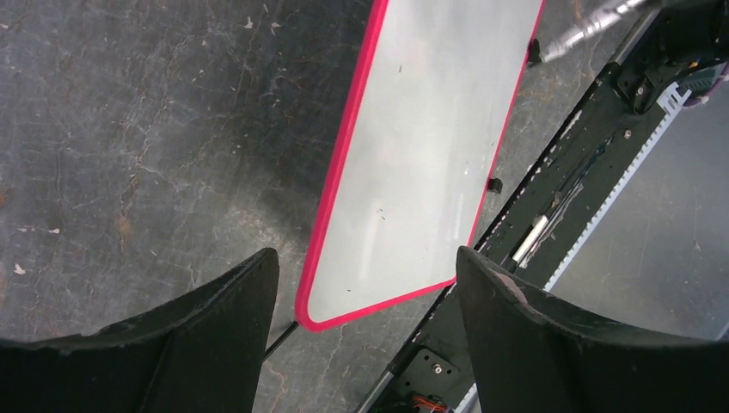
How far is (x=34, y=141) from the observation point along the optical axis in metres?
0.331

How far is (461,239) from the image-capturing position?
407 millimetres

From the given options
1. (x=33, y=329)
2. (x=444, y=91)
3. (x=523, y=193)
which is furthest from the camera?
(x=523, y=193)

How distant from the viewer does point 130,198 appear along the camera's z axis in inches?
14.07

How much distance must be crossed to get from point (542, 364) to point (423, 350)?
415 mm

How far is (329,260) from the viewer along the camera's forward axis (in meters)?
0.212

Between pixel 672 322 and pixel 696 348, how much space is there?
70.5cm

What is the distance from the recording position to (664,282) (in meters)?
0.554

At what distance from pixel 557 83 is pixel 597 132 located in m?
0.090

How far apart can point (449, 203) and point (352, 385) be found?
0.865ft

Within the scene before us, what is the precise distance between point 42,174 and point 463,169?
38.8 cm

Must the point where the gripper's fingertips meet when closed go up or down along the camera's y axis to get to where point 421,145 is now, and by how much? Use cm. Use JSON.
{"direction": "up", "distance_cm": 6.3}

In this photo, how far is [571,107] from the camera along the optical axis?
0.466 meters

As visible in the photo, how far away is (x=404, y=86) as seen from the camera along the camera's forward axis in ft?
0.735

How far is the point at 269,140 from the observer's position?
381 mm

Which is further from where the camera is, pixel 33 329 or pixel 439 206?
pixel 33 329

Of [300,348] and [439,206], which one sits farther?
[300,348]

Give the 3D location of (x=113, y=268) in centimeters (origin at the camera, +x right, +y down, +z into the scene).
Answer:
(-25.4, 6.0, 36.4)

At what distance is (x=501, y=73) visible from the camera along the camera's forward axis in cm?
36.3

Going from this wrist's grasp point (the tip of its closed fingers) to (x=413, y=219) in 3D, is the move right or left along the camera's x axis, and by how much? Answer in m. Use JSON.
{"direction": "right", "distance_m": 0.036}

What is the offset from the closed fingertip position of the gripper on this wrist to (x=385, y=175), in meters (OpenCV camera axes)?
(0.012, -0.039, 0.086)

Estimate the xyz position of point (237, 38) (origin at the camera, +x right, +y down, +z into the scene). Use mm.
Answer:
(-129, -164, 358)

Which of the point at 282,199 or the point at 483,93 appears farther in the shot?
the point at 282,199

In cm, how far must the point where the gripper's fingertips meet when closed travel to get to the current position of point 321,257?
6.2

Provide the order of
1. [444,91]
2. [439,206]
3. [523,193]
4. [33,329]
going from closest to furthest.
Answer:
[444,91], [439,206], [33,329], [523,193]

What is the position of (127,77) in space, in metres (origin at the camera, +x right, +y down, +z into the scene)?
(-0.225, -0.120, 0.341)

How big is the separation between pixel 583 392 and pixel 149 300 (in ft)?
1.363
